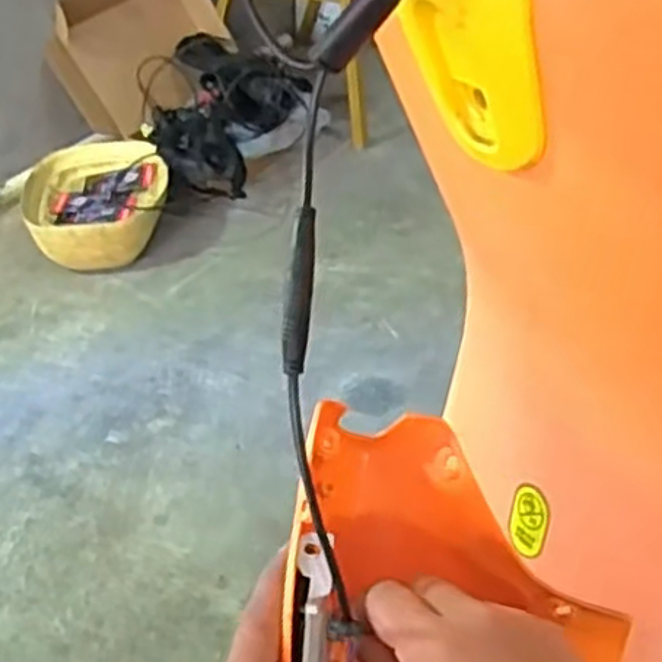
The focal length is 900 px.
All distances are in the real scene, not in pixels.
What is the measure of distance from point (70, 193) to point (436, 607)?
1.55 meters

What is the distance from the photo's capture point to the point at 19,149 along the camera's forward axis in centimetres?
188.0

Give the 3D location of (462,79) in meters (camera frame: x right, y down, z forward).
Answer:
(0.052, -0.103, 0.405)

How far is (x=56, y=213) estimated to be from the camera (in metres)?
1.71

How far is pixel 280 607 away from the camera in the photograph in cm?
39.2

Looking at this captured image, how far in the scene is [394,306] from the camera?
1585mm

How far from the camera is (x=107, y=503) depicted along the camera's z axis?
47.73 inches

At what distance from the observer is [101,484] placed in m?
1.24

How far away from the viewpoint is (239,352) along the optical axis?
1.50 meters

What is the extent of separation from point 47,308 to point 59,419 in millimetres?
300

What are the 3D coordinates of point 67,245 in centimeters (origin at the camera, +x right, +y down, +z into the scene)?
(-48.8, -15.2, 162.8)

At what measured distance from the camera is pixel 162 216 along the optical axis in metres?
1.73

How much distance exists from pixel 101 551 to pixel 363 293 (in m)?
0.68

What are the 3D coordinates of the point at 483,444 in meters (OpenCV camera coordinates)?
(0.100, 0.079, 0.623)

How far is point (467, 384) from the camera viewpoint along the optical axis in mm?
657
